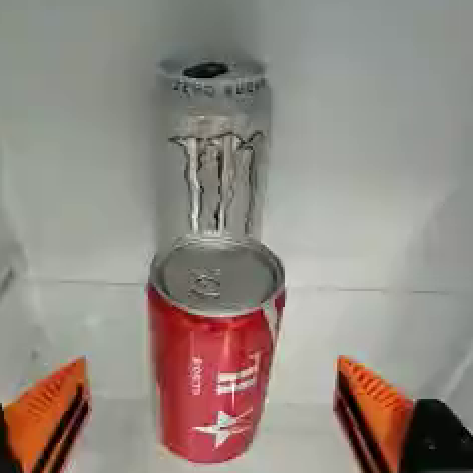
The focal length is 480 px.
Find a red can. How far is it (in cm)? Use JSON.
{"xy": [217, 287], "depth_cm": 18.1}
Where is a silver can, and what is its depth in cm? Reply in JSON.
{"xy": [213, 131], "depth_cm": 23.5}
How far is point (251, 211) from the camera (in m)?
0.274
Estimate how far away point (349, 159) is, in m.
0.313
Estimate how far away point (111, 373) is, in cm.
42.5
